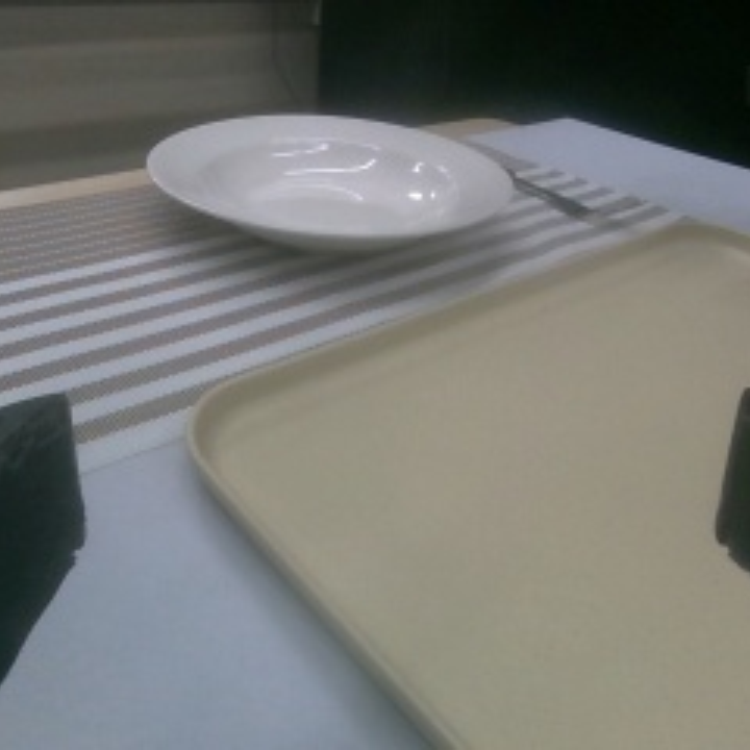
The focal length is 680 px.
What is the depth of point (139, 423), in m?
0.248
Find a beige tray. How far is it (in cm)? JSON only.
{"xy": [467, 464], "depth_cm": 23.8}
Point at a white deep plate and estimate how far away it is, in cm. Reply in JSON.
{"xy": [332, 182], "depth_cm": 45.6}
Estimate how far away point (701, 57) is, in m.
0.838
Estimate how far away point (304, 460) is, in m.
0.234
